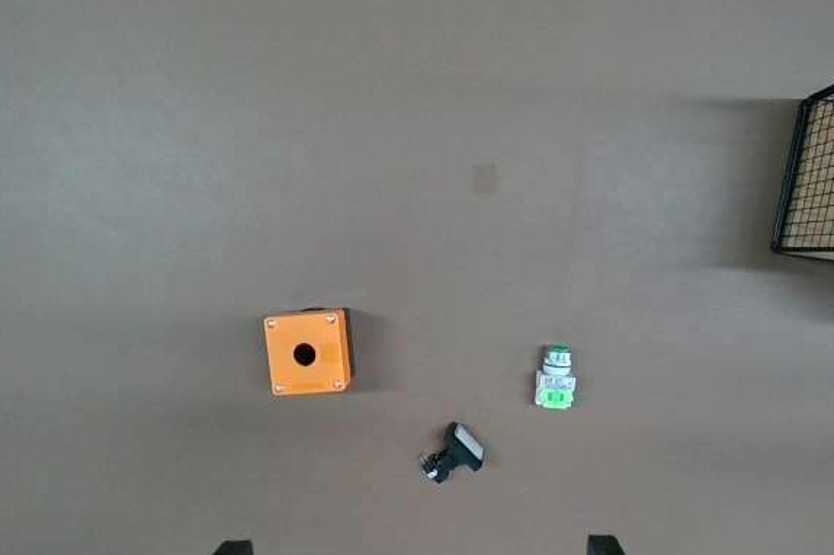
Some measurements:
i need the depth for the orange box at (311, 361)
Report lengths in centimeters. Number only.
Answer:
54.8
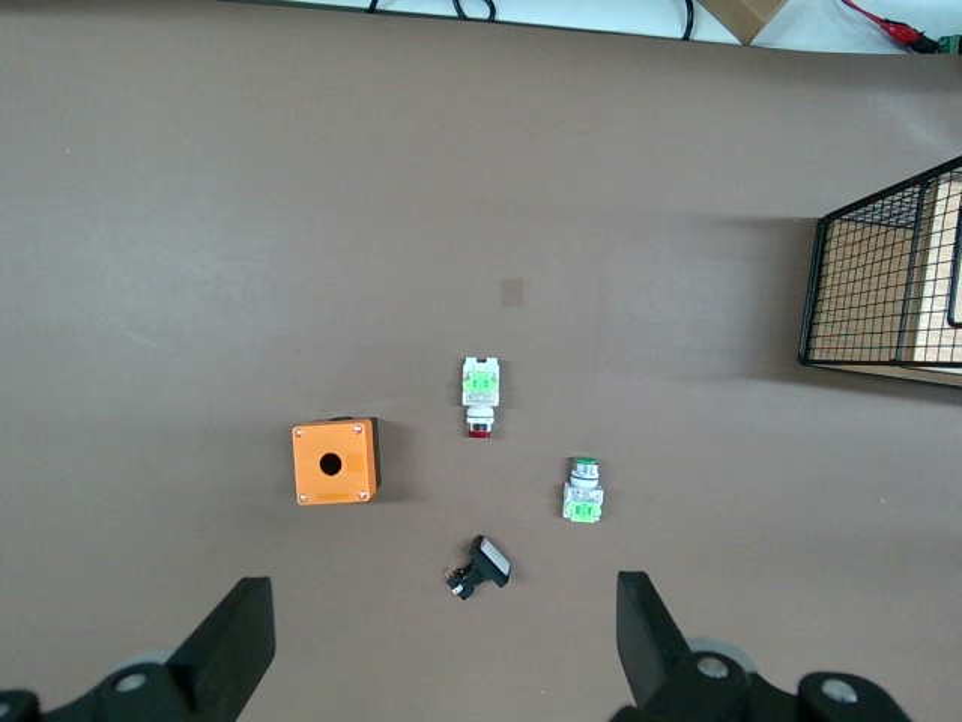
i need the depth for the orange box at (335, 452)
Report lengths in centimeters. Number only.
Answer:
56.2
